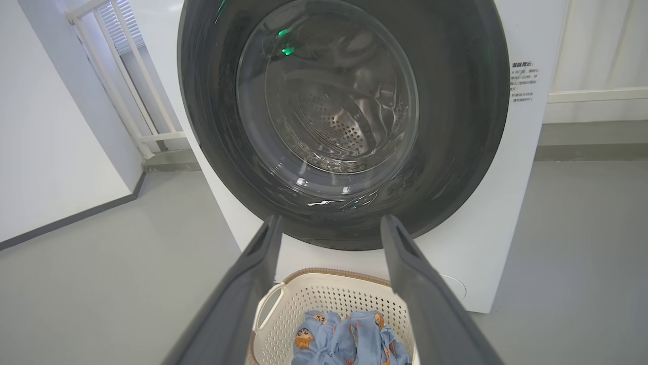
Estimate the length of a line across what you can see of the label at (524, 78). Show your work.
Real size ≈ 4.3 cm
Opposite edges: (523, 102), (525, 62)
Size in the image = √((525 − 523)² + (102 − 62)²) = 40 px
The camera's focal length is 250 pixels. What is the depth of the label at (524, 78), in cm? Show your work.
Depth = focal length × real size ÷ size in the image = 250 × 4.3 ÷ 40 = 26.9 cm
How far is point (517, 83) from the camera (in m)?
0.27
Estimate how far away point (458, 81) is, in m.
0.26
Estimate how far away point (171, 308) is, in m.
0.63
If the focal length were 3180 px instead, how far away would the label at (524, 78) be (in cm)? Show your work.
Depth = focal length × real size ÷ size in the image = 3180 × 4.3 ÷ 40 = 341.9 cm
